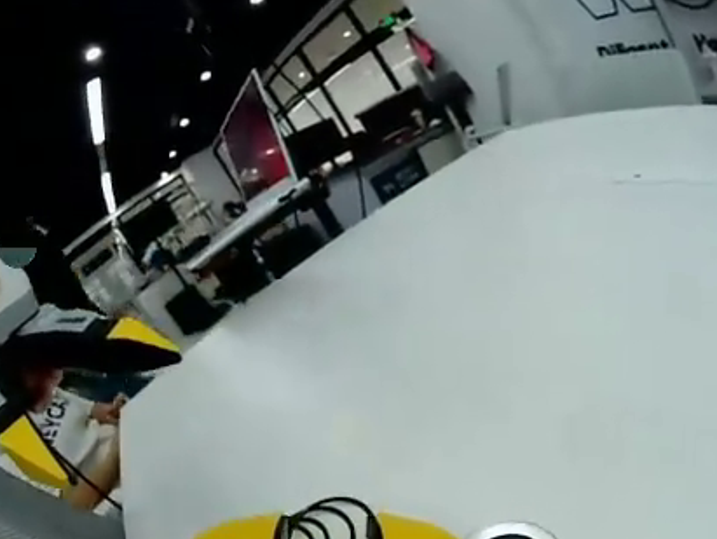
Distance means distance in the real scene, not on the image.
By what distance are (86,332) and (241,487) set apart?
137 mm

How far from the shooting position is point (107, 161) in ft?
11.51

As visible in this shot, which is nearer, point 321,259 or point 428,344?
point 428,344

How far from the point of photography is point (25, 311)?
6.89 inches

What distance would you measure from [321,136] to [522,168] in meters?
2.29

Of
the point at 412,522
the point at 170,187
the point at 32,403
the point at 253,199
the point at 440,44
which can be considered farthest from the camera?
the point at 170,187

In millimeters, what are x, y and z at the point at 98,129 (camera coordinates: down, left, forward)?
(-1592, 2603, 2962)

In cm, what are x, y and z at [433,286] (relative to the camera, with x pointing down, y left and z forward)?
(1.4, -6.6, 32.1)

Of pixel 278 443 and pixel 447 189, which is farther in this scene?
pixel 447 189

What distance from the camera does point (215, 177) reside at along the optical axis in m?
4.76

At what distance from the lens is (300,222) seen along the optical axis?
206.1cm

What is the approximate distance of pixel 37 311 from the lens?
0.19 meters

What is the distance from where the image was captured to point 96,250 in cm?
411.0

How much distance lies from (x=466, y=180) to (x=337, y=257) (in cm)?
27.5

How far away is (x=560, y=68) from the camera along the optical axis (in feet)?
5.20

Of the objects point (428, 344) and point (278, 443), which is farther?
point (428, 344)

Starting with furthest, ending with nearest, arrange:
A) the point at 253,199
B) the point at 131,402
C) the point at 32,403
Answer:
the point at 253,199
the point at 131,402
the point at 32,403

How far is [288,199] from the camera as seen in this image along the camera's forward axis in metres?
0.62

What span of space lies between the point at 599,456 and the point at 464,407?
0.08 meters

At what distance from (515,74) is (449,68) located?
1.650 ft

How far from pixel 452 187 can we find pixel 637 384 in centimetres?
52.9

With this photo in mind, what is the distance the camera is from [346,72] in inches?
146.29

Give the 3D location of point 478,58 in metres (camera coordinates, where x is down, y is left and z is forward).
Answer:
(-1.334, -0.755, 1.948)
